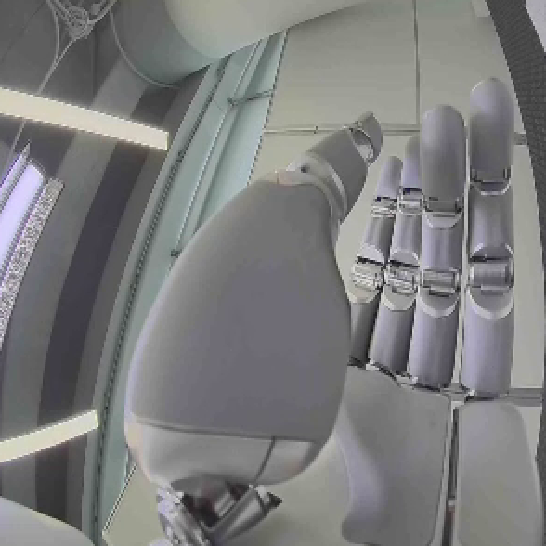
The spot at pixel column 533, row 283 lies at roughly 0.62 metres from the camera.
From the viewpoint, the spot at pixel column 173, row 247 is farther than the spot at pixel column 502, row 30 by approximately 1.57 metres.
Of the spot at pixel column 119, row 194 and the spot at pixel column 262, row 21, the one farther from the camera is the spot at pixel column 119, row 194.
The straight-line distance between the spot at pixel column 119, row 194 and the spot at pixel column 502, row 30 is 2.08 metres.
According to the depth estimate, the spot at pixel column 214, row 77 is 1.74 metres from the camera.
